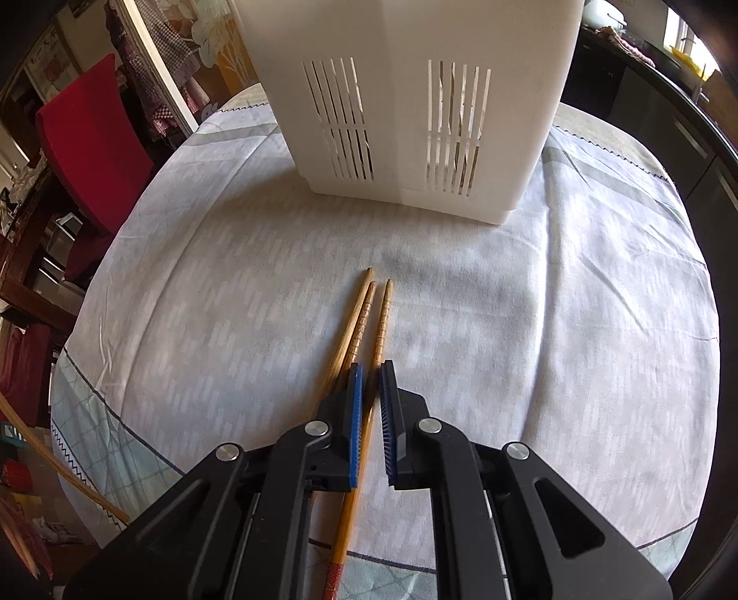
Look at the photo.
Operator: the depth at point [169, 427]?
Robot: Roughly 0.129 m.
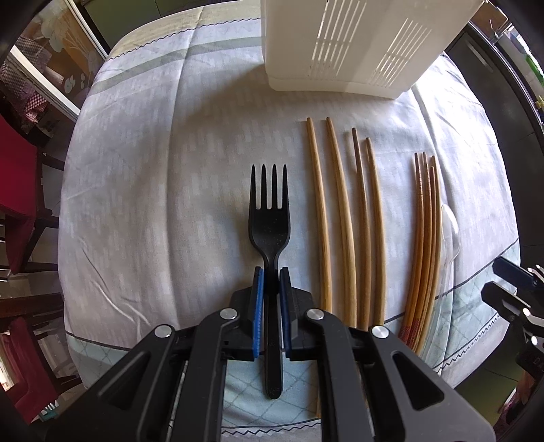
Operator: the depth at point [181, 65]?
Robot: Roughly 0.154 m.
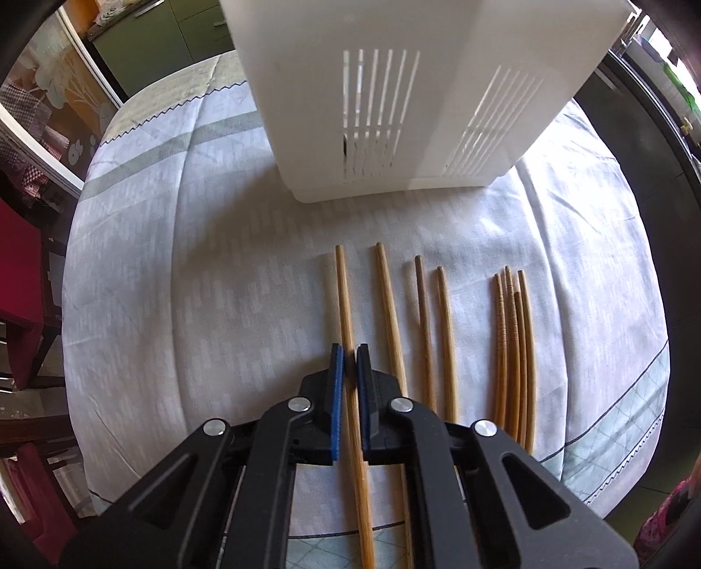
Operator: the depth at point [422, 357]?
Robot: Roughly 0.131 m.
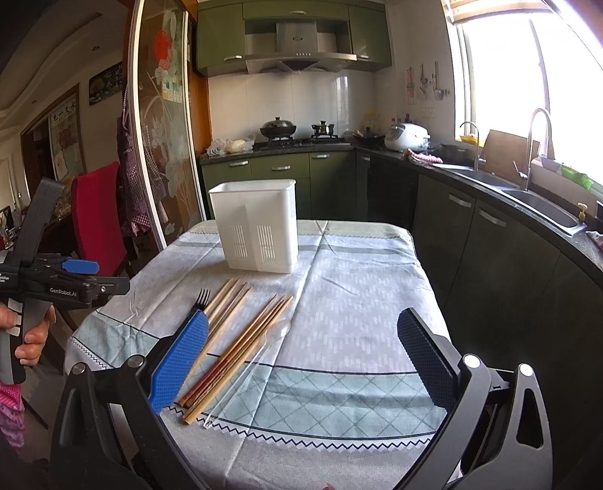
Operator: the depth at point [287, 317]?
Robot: Roughly 0.325 m.
